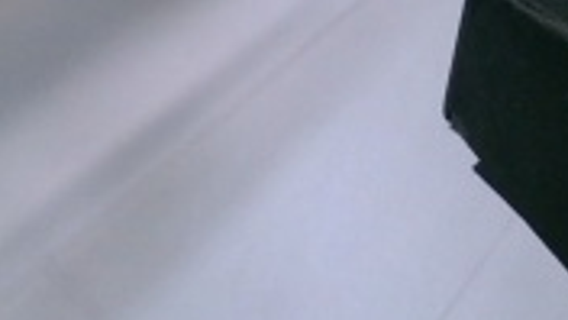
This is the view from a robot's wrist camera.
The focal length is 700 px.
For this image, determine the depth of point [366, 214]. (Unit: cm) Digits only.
23.5

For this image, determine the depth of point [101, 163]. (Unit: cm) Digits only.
22.4

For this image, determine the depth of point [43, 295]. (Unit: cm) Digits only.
19.5

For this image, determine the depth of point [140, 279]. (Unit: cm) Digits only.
20.5

